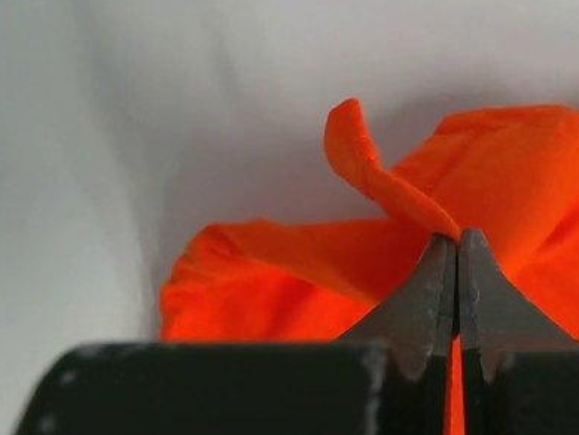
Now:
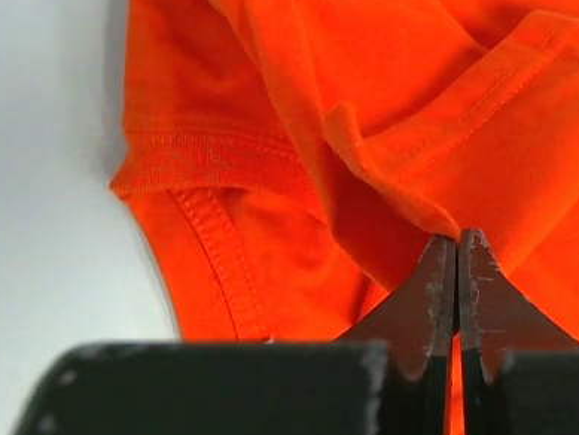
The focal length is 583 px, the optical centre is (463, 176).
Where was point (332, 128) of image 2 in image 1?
moved
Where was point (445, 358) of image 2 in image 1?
on the gripper
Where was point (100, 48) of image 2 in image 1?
hidden
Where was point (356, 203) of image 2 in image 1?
moved
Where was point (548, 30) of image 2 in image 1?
hidden
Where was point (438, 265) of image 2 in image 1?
on the gripper
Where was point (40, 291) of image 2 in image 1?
out of view
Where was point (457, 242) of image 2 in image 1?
on the gripper
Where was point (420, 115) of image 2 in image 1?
hidden
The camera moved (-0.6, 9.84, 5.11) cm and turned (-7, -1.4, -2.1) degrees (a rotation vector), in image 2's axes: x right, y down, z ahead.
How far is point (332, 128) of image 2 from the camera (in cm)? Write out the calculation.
Match in image 1: it moved, so can't triangulate
Estimated depth ≈ 16.9 cm
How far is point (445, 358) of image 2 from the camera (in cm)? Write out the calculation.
Match in image 1: it moves with the camera, so can't triangulate
Estimated depth ≈ 7.7 cm
